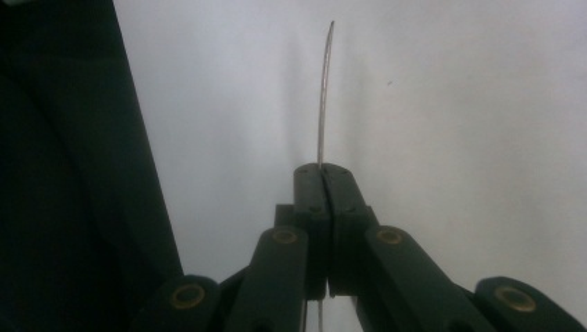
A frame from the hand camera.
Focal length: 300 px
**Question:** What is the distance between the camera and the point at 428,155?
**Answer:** 13.0 centimetres

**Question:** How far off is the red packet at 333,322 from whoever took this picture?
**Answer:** No red packet in view

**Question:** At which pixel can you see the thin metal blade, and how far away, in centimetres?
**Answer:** 323,89, 13.2 centimetres

